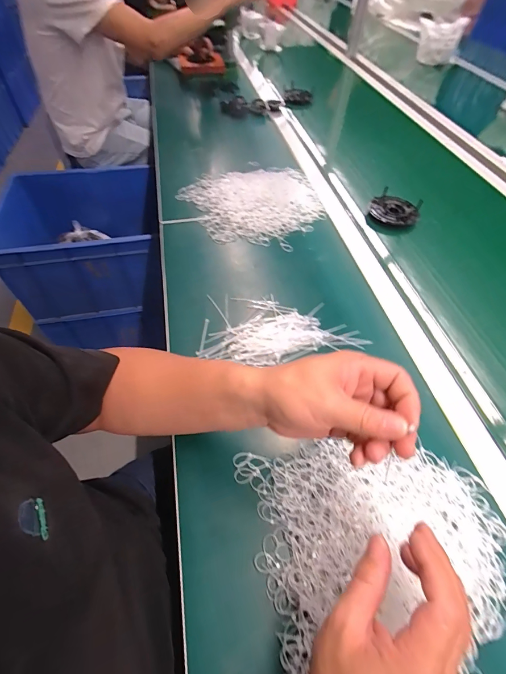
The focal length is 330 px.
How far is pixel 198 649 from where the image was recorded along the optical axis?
283 mm

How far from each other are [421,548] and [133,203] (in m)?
1.317

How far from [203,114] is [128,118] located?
1.472ft

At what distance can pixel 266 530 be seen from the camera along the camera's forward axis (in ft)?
1.110

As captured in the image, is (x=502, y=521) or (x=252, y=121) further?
(x=252, y=121)

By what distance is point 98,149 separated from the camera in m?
1.162

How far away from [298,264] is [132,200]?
0.901m

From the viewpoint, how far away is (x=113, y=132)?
3.793 feet

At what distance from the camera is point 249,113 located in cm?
102.0

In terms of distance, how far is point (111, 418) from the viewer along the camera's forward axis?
35.5cm

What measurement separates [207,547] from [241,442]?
11.1cm

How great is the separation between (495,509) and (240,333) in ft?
1.200

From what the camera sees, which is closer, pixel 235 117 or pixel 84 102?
pixel 235 117

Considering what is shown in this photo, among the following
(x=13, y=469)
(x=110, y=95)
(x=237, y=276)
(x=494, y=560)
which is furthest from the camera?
(x=110, y=95)

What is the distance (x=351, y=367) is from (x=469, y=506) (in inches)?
9.04

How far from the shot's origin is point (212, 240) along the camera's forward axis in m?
0.626

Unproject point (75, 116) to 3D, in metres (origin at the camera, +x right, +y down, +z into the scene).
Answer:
(-0.610, -0.760, 1.121)

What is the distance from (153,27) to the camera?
879mm

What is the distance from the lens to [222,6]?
3.305 feet

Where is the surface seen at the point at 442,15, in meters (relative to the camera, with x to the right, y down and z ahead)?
(1.020, -1.732, 1.751)

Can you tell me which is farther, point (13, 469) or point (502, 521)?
point (502, 521)

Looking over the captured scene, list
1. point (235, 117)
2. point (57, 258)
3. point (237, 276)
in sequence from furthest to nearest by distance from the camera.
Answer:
point (235, 117) > point (57, 258) > point (237, 276)

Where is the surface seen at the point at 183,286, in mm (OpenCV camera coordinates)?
(-117, -86, 548)
